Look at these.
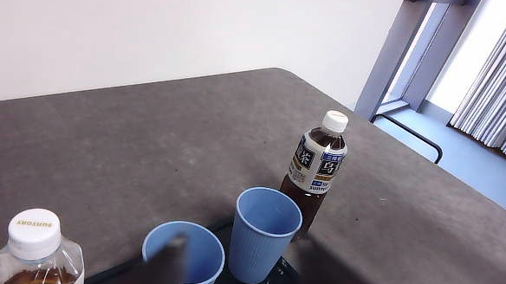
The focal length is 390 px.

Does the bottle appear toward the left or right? Left.
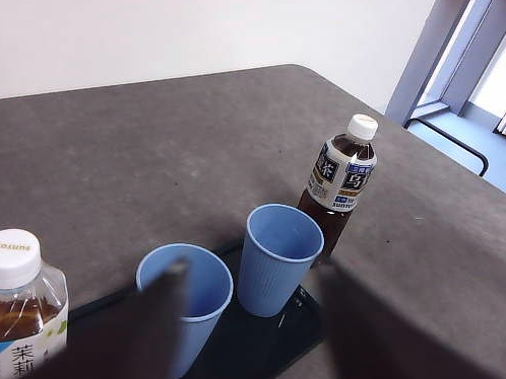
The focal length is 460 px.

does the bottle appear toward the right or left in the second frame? Left.
